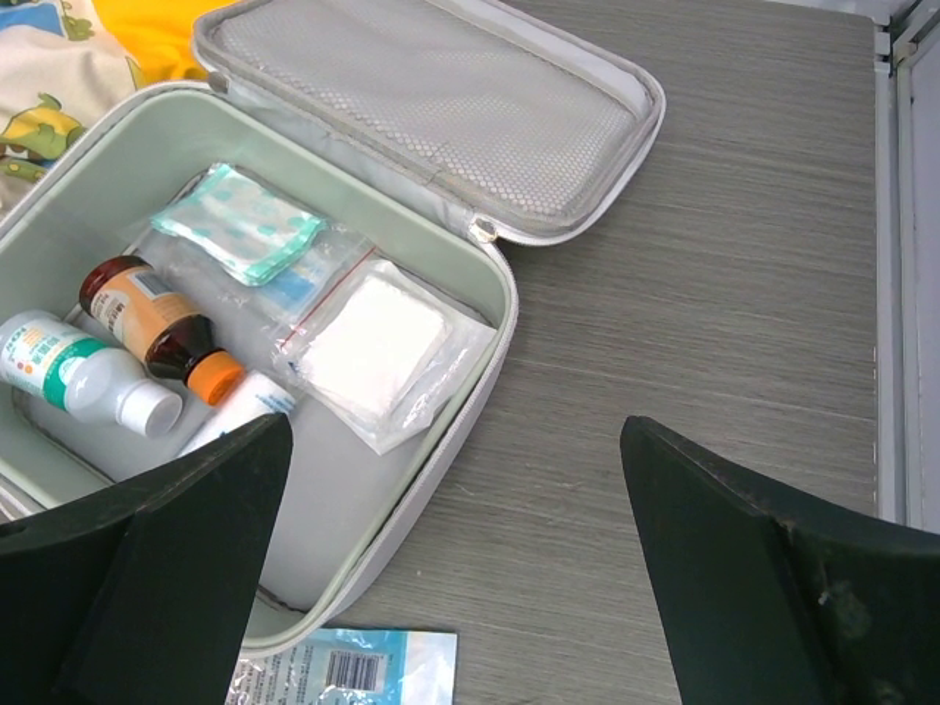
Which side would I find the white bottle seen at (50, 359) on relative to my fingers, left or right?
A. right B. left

B

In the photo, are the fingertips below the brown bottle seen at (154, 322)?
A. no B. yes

B

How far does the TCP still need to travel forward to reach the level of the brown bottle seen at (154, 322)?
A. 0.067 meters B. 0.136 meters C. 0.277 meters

B

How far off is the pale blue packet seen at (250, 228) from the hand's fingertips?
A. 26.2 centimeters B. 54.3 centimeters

A

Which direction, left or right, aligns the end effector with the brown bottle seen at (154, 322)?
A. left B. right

A

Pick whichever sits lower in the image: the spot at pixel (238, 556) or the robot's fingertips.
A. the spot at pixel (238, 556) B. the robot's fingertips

A

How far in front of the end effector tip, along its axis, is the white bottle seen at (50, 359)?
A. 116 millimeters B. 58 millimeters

A

